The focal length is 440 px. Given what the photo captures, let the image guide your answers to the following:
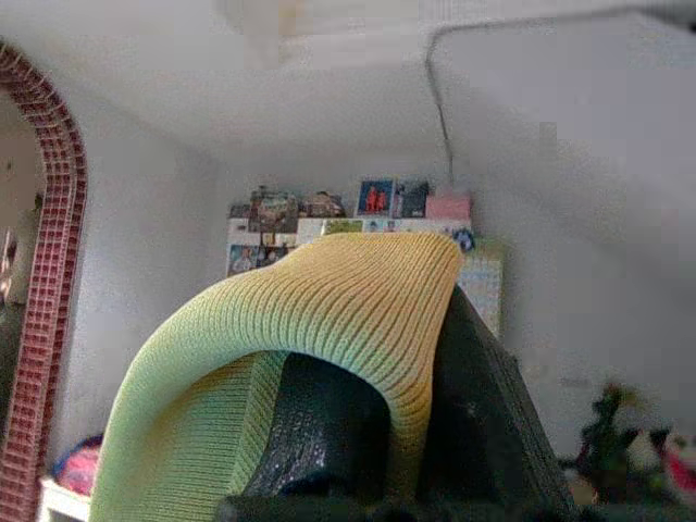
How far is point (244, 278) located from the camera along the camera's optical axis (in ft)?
0.239

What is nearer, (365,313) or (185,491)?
(365,313)

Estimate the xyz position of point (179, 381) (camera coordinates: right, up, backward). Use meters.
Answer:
(-0.032, -0.024, -0.084)

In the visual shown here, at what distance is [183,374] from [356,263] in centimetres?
4.0

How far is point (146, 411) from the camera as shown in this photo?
91 mm

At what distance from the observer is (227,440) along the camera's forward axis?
0.306 feet

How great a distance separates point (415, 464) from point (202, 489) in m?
0.058

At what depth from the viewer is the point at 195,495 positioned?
0.101 m

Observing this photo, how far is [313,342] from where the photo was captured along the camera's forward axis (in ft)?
0.194

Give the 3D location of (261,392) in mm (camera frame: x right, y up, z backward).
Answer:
(-17, -26, -86)

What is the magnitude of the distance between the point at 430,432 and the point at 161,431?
0.204 feet

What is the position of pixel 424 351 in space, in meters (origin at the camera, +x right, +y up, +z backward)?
(0.010, -0.013, -0.060)

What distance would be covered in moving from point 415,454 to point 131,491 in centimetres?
7.3

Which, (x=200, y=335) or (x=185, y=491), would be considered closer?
(x=200, y=335)

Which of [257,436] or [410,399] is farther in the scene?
[257,436]

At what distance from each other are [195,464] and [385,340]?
0.203 feet

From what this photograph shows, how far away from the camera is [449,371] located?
0.065 m

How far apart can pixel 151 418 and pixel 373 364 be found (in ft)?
0.196

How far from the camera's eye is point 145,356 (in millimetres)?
94

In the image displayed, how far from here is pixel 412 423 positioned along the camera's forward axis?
2.34 inches

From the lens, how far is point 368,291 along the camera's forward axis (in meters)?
0.063
